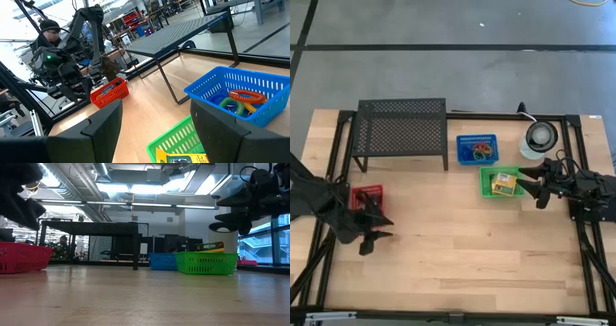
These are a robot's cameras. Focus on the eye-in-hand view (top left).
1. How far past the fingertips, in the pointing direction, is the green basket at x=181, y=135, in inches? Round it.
4 inches
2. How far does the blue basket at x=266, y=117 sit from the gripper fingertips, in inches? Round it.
9 inches
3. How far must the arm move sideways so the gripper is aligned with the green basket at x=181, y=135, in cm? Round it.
5 centimeters to the right
